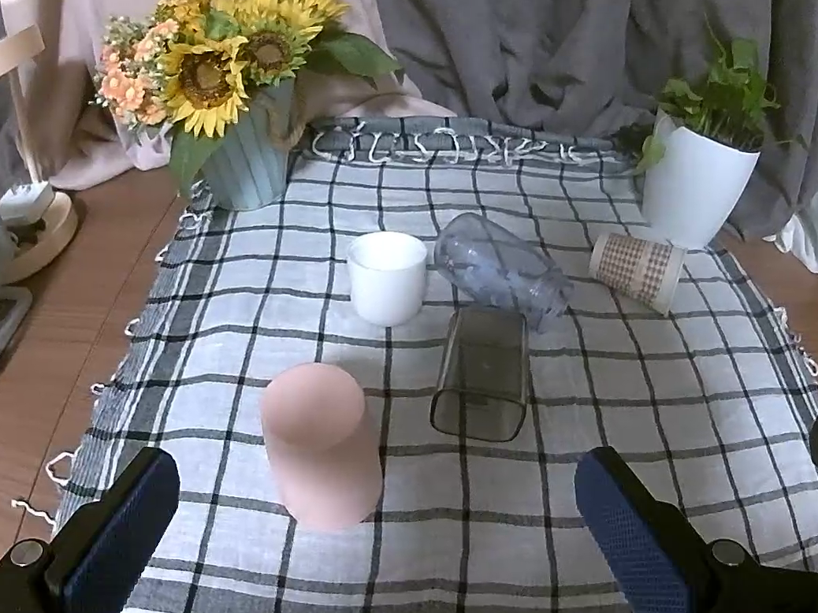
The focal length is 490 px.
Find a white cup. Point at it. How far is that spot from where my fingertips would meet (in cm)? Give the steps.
Where the fingertips would meet: pixel (376, 440), depth ≈ 13.1 cm
White cup: pixel (387, 277), depth ≈ 38.6 cm
Ahead = object depth - fingertip depth = 38.6 - 13.1 = 25.5 cm
Right of the fingertips ≈ 0.8 cm
Down from the fingertips ≈ -6.4 cm
Total distance = sqrt(ahead^2 + right^2 + down^2) = sqrt(25.5^2 + 0.8^2 + (-6.4)^2) = 26.3 cm
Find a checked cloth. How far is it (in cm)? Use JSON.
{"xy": [462, 551], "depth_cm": 29.2}
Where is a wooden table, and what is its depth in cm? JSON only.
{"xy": [13, 410], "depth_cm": 36.6}
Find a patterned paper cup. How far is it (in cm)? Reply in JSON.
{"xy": [637, 265], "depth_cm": 42.0}
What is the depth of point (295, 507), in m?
0.291
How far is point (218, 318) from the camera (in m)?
0.437
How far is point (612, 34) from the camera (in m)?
0.471
